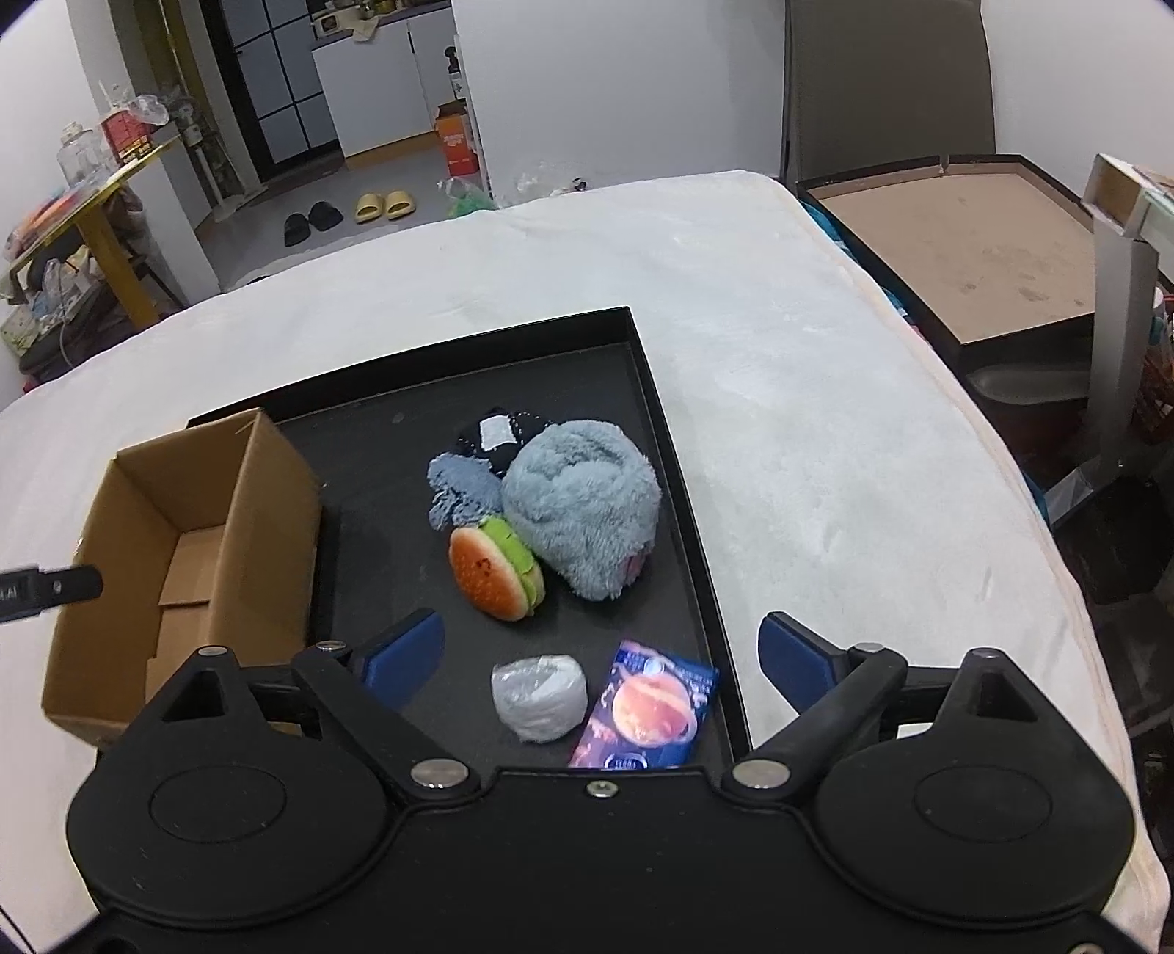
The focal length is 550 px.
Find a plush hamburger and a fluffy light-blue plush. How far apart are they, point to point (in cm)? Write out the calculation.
Plush hamburger: pixel (495, 568), depth ≈ 26.2 cm
Fluffy light-blue plush: pixel (580, 492), depth ≈ 26.1 cm
Difference across the image ≈ 5.6 cm
Depth difference = 26.2 − 26.1 = 0.1 cm
Straight-line distance = √(difference across the image² + depth difference²) = √(5.6² + 0.1²) = 5.6 cm
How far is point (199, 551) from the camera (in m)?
0.324
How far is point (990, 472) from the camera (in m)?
0.303
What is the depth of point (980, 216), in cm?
49.9
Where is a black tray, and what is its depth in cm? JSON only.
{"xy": [368, 425], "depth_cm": 39.4}
